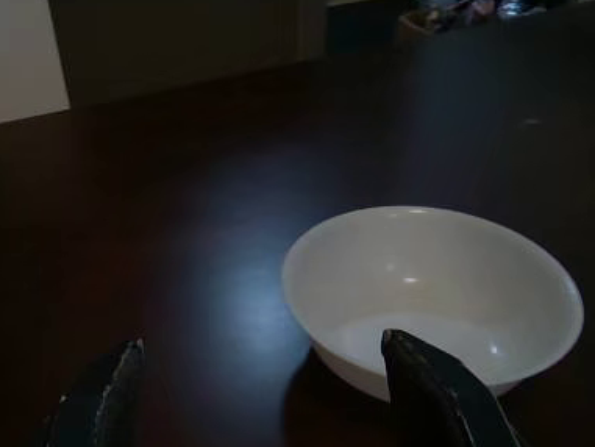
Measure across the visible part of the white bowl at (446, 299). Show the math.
Actual size ≈ 13.5 cm
Opposite edges: (291, 308), (577, 292)
Size in the image = √((577 − 291)² + (308 − 292)²) = 286 px
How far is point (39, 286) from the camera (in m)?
0.395
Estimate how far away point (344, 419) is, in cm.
29.5
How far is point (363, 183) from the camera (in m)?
0.474
